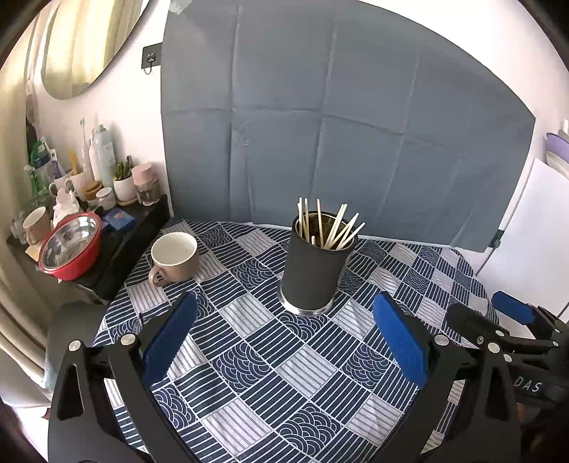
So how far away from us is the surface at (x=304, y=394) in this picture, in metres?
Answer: Looks like 0.272 m.
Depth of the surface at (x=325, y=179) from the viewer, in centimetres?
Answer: The surface at (x=325, y=179) sits about 51.6 cm away.
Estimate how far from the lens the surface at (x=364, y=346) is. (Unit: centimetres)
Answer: The surface at (x=364, y=346) sits about 34.6 cm away.
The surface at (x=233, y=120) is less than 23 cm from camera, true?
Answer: No
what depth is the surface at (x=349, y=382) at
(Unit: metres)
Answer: About 0.291 m from the camera.
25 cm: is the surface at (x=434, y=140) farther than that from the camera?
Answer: Yes
